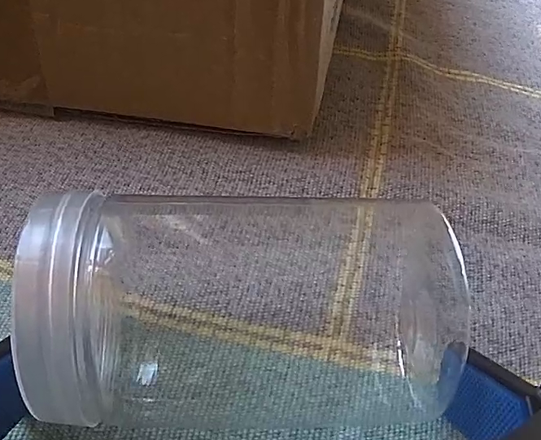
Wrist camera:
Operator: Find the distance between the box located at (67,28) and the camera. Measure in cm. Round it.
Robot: About 19 cm from the camera.
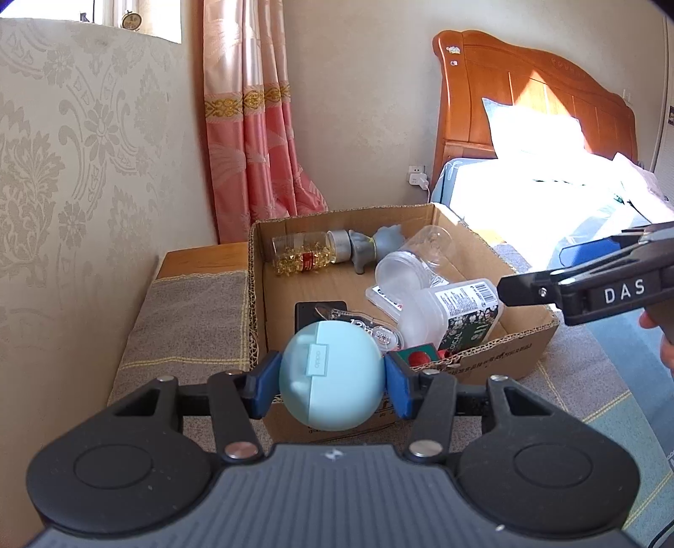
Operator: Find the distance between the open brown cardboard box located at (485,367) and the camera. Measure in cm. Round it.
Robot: About 21 cm from the camera.
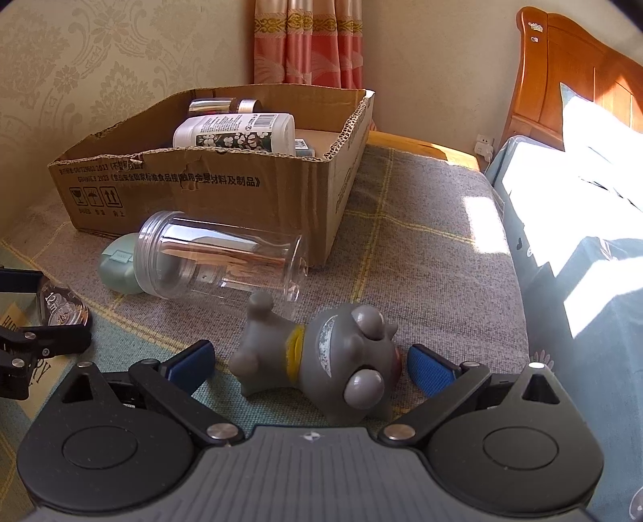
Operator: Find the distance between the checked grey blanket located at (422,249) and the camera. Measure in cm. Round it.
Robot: About 21 cm from the camera.
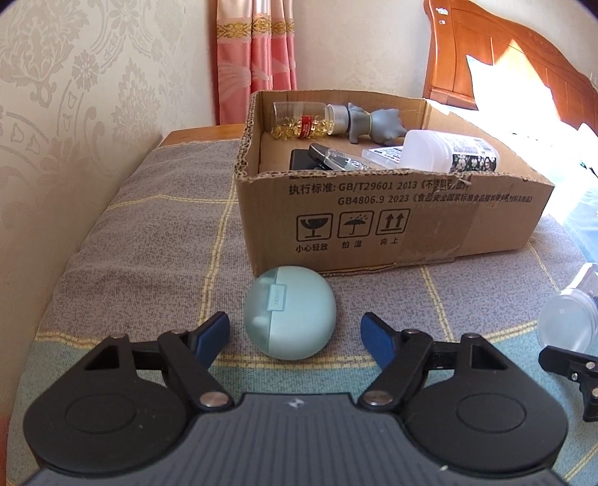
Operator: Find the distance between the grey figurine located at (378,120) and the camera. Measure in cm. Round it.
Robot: About 30 cm from the camera.
